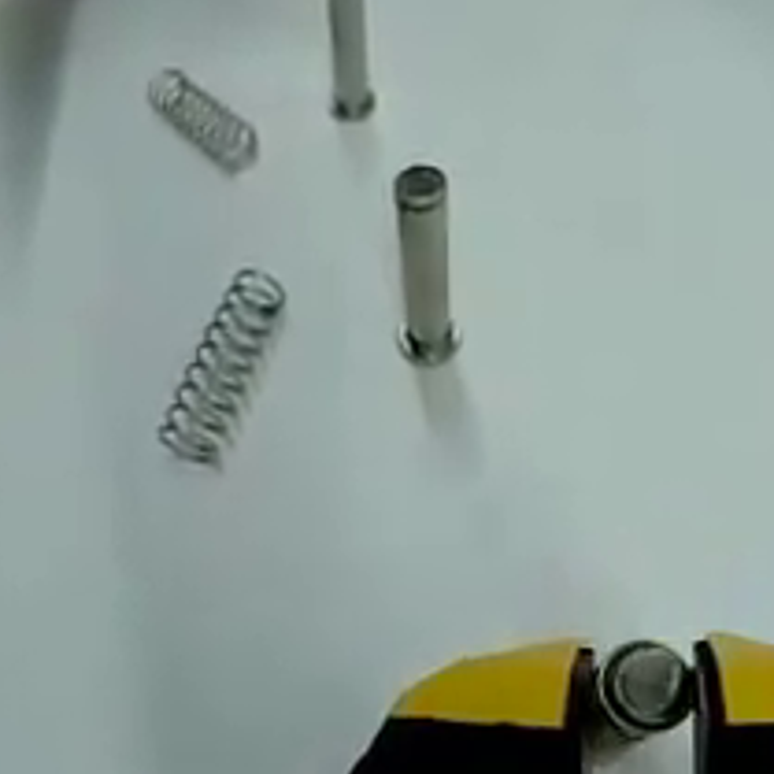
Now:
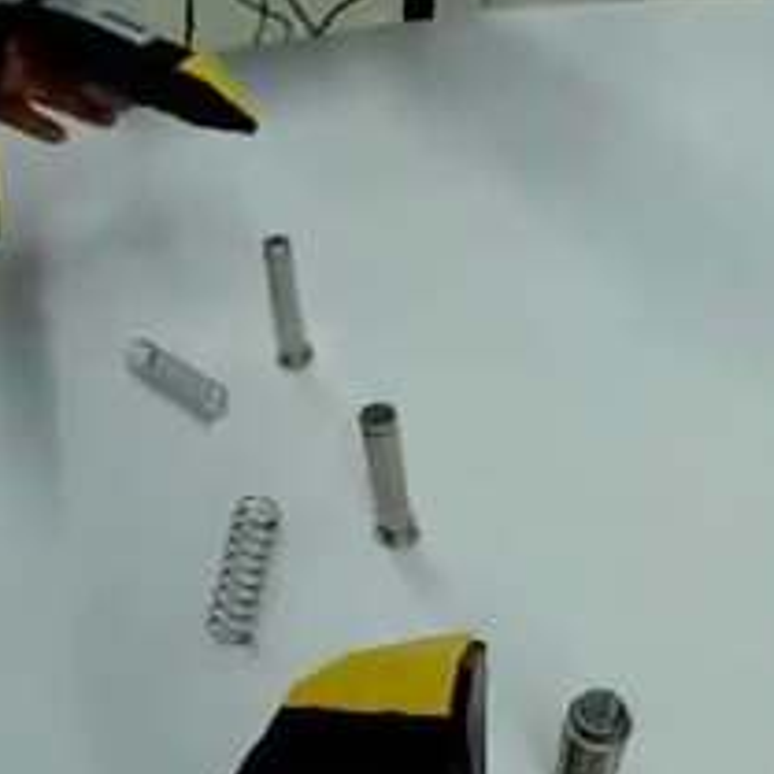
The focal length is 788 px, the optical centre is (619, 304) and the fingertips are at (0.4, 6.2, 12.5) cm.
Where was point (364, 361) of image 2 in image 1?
[430, 120]
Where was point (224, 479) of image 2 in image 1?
[230, 243]
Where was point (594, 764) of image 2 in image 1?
[627, 739]
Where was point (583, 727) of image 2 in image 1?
[621, 703]
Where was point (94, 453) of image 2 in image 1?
[92, 197]
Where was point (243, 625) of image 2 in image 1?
[208, 436]
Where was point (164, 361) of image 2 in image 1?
[193, 96]
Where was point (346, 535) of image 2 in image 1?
[365, 339]
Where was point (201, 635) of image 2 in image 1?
[154, 441]
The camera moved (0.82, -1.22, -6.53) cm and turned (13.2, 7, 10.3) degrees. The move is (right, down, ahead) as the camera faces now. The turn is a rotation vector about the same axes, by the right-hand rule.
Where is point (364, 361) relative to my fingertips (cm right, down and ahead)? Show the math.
In image 1: (430, 120)
Lens distortion: too large to triangulate
Estimated depth ≈ 32.1 cm
Right of the camera ≈ -10.8 cm
Down from the camera ≈ 2.4 cm
From the fingertips = (right, down, depth) - fingertips = (-10.8, 2.4, 32.1) - (0.4, 6.2, 12.5) = (-11.2, -3.8, 19.6) cm
Is that point where the fingertips would close? no
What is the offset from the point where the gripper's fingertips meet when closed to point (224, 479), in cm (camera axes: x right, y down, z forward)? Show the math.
In image 1: (230, 243)
Lens distortion: too large to triangulate
Estimated depth ≈ 25.9 cm
Right of the camera ≈ -14.6 cm
Down from the camera ≈ 6.5 cm
From the fingertips = (right, down, depth) - fingertips = (-14.6, 6.5, 25.9) - (0.4, 6.2, 12.5) = (-15.0, 0.3, 13.4) cm
Is that point where the fingertips would close? no
